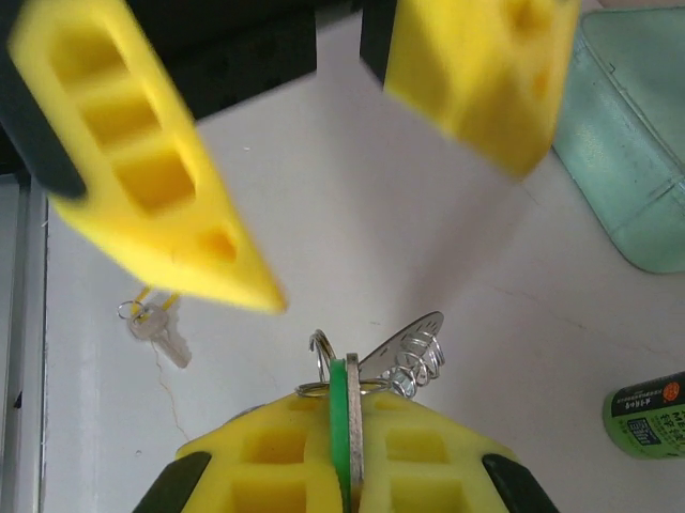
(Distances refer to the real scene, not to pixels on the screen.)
straight-line distance the point at (633,57) to the point at (438,446)	18 inches
straight-line distance the point at (65,385) to the point at (66,146)	11 inches
straight-line distance the point at (180,419) to the point at (427,460)	10 inches
closer: the point at (65,385) or the point at (438,446)	The point at (438,446)
